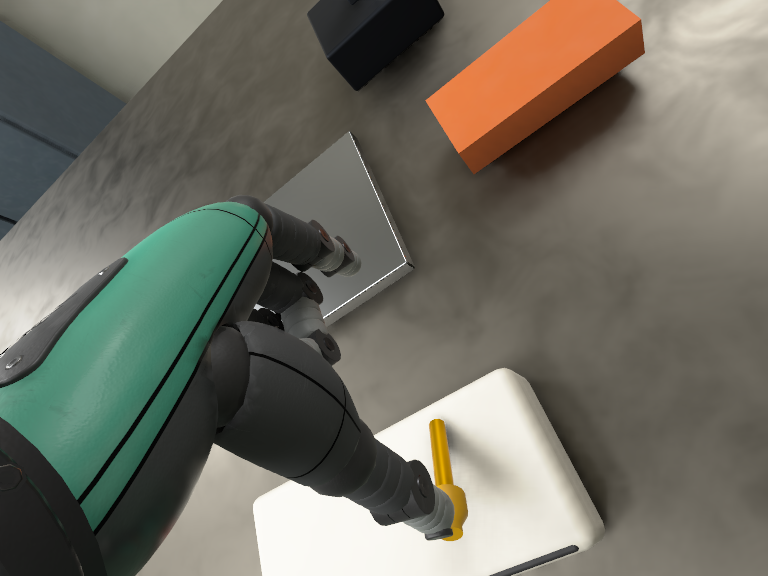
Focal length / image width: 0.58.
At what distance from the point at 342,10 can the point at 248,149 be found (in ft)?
0.68

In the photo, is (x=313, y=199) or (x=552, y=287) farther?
(x=313, y=199)

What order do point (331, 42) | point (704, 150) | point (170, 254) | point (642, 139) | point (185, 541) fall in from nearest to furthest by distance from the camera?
point (170, 254), point (704, 150), point (642, 139), point (185, 541), point (331, 42)

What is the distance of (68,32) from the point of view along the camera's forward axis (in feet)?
6.39

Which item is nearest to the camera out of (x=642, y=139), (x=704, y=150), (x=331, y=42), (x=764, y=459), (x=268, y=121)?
(x=764, y=459)

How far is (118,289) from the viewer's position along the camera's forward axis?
91 millimetres

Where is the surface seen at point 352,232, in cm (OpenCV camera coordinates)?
(-2.9, -5.1, 41.2)

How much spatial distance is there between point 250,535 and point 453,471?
0.22 meters

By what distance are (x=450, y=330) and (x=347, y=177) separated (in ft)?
0.63

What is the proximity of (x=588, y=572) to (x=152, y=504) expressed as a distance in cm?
26.1

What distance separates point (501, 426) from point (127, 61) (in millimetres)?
2513

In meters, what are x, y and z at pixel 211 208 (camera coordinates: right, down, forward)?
(-0.047, -0.022, 0.124)

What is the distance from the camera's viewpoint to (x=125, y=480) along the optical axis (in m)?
0.07

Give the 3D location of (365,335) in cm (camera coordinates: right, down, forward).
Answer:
(-1.6, 4.0, 38.4)

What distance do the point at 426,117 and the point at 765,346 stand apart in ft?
1.04

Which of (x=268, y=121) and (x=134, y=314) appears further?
(x=268, y=121)

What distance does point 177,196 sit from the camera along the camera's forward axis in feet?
2.13

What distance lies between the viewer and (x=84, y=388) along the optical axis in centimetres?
7.1

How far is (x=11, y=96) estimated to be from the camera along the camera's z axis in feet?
5.30

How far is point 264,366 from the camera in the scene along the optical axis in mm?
96

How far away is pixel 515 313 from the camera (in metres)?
0.32

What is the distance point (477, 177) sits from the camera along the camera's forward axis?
14.77 inches

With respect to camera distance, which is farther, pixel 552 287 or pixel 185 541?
pixel 185 541
